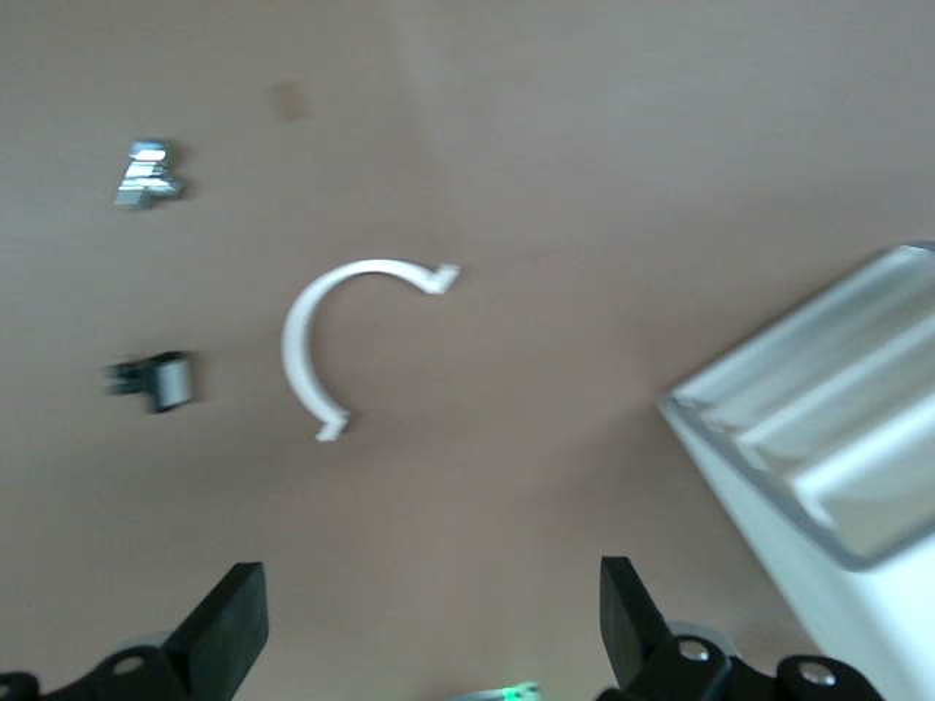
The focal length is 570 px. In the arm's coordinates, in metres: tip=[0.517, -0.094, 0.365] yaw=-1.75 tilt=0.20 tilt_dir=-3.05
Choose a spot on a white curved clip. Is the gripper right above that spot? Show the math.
White curved clip: pixel (433, 284)
Spot straight below the gripper: (437, 312)
Offset right in the picture ≈ -0.003 m
Offset up in the picture ≈ 0.029 m
Picture right, in the arm's axes = (cos(yaw), sin(yaw)) = (cos(-1.75), sin(-1.75)) = (-0.178, -0.984)
Picture up, in the arm's axes = (-sin(yaw), cos(yaw)) = (0.984, -0.178)
Move = offset right · picture right + offset up · picture up = -0.003 · (-0.178, -0.984) + 0.029 · (0.984, -0.178) = (0.029, -0.002) m
Goal = tip + move = (0.517, -0.094) + (0.029, -0.002) = (0.546, -0.096) m
Length of the move = √(0.029² + (-0.002)²) = 0.029 m
Lined up (within 0.02 m)? 0.029 ≥ 0.02, so no
